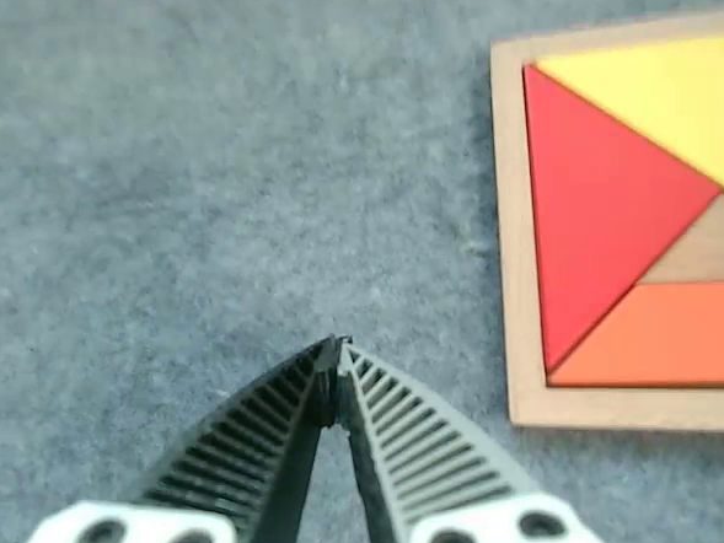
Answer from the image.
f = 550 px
camera-to-spot at pixel column 0, row 54 distance: 10.0 inches
camera-to-spot at pixel column 143, row 370 distance: 7.4 inches
camera-to-spot at pixel column 272, row 440 distance: 3.8 inches
camera-to-spot at pixel column 554, row 371 distance: 5.9 inches
camera-to-spot at pixel column 108, row 353 distance: 7.6 inches
camera-to-spot at pixel column 149, row 168 distance: 8.4 inches
the spot at pixel column 449, row 370 depth: 6.5 inches
true distance the spot at pixel column 149, row 168 to the spot at pixel column 143, row 370: 3.0 inches
